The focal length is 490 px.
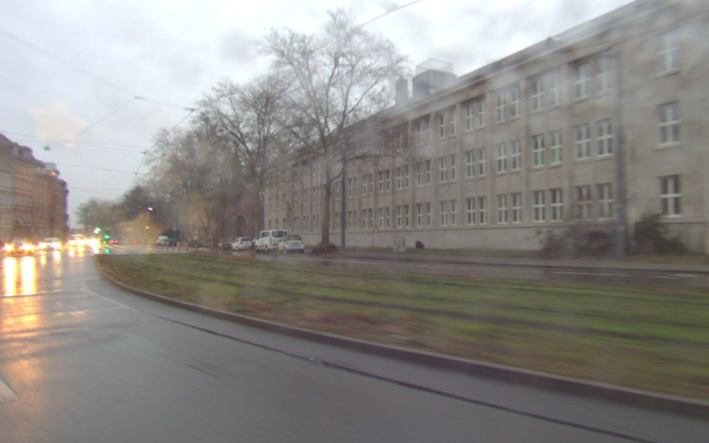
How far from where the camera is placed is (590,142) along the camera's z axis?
27.0 metres

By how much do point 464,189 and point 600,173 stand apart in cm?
1166

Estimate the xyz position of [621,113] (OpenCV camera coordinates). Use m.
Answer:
(14.20, -5.60, 25.04)

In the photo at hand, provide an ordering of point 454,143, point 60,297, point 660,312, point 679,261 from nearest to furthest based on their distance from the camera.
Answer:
1. point 660,312
2. point 60,297
3. point 679,261
4. point 454,143

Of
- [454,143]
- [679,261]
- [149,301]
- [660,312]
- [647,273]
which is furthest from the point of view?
[454,143]

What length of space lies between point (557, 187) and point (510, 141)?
5.15 metres

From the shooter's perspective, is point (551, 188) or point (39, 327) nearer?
point (39, 327)

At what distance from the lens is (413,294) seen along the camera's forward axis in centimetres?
1071

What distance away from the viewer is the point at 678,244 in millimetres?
20183

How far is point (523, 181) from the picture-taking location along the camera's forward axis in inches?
1224

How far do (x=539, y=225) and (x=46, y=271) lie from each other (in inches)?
1045

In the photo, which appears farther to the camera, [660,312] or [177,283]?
[177,283]

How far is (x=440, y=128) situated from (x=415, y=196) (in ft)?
20.6

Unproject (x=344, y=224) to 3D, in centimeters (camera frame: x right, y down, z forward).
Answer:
(-104, 37, 5443)

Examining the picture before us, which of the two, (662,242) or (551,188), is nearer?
(662,242)

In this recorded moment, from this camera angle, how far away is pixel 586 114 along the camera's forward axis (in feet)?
89.6

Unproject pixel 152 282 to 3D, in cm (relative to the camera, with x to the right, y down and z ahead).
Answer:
(-604, 177, 1522)

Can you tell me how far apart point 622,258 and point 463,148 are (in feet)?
61.1

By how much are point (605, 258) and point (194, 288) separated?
17.4 metres

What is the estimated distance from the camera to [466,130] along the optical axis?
121ft

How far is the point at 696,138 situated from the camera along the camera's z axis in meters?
21.6

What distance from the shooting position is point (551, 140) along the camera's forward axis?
97.9ft

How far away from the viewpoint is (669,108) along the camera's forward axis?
22969 mm
